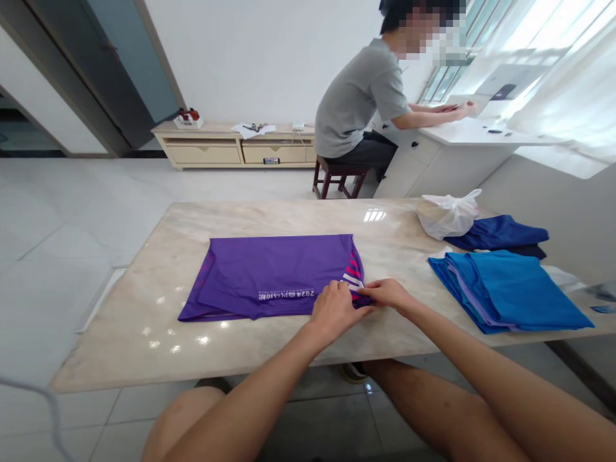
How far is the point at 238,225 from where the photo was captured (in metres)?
0.706

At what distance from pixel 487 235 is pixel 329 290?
0.604 meters

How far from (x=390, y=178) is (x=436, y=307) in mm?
1029

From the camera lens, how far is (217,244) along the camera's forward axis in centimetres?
61.3

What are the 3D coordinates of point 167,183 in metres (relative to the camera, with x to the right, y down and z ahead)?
(-1.308, -0.585, 1.806)

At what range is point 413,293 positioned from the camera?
55.2 cm

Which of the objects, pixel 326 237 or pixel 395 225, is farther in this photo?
pixel 395 225

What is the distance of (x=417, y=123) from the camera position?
904mm

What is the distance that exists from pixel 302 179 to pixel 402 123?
3.522 ft

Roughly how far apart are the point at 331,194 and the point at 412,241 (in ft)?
4.138

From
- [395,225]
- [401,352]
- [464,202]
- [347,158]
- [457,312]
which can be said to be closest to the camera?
[401,352]

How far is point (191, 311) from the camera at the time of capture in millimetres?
450

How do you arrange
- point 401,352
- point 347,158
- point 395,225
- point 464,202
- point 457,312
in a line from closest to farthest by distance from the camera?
point 401,352 → point 457,312 → point 464,202 → point 395,225 → point 347,158

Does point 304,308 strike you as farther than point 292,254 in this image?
No

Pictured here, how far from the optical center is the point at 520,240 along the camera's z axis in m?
0.642

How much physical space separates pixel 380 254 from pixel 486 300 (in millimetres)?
275

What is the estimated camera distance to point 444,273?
592 mm

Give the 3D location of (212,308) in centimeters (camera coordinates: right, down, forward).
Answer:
(-22.7, 24.2, 46.0)

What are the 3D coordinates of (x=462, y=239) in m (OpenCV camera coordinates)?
(0.522, 0.036, 0.698)

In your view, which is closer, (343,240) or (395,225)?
(343,240)

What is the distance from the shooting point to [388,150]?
3.877 feet

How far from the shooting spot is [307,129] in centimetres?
175.2

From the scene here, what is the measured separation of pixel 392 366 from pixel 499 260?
0.460 metres
